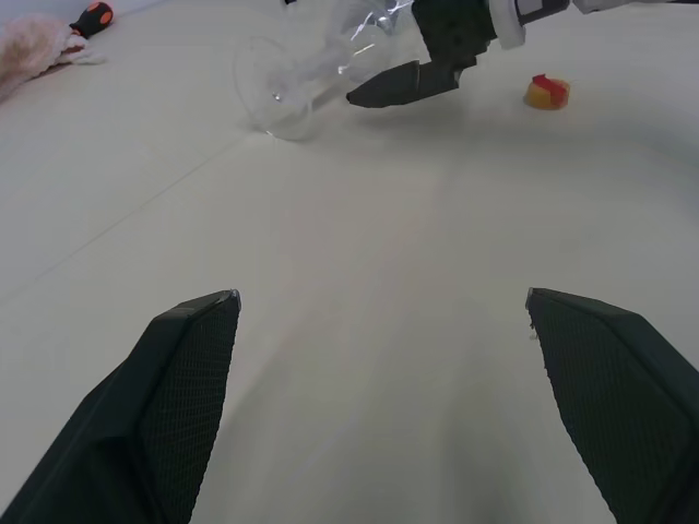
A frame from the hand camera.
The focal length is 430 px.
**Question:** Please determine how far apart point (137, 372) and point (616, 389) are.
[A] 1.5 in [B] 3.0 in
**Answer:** [B]

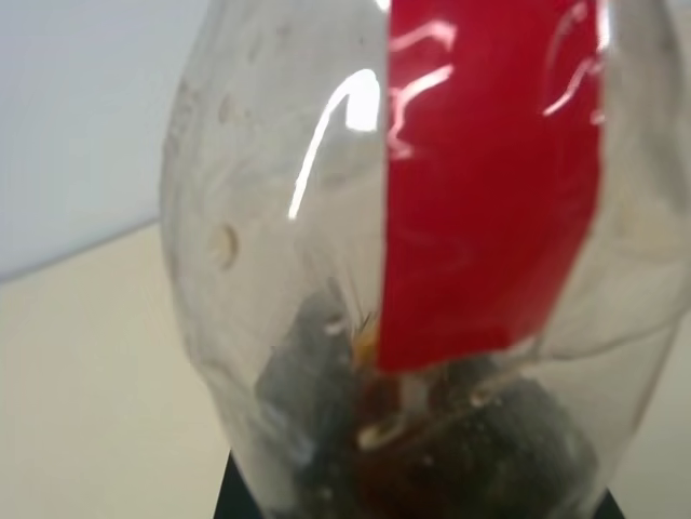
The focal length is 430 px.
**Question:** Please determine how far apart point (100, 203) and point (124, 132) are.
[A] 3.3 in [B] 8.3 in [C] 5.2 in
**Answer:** [A]

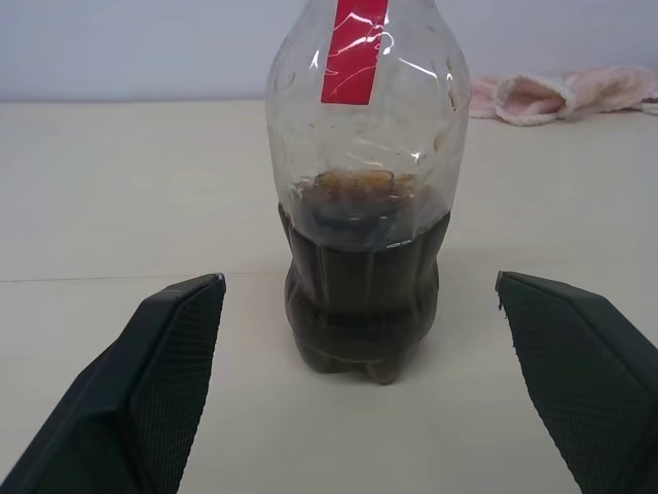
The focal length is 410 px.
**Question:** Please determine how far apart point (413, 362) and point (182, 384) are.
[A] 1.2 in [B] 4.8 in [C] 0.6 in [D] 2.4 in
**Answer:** [B]

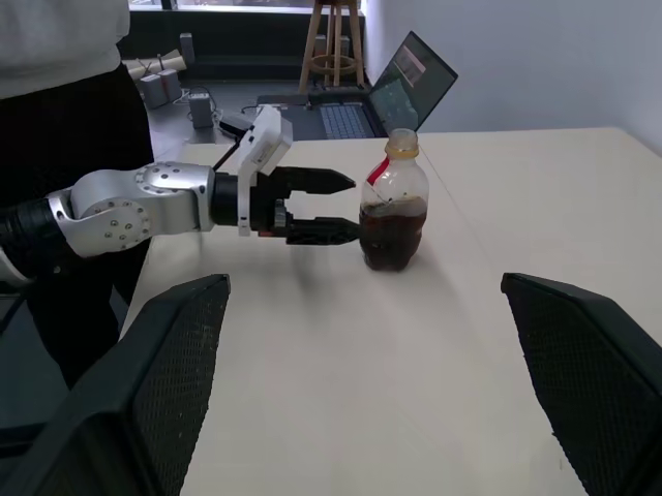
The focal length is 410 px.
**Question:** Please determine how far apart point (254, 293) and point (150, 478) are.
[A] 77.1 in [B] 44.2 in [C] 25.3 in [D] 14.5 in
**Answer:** [D]

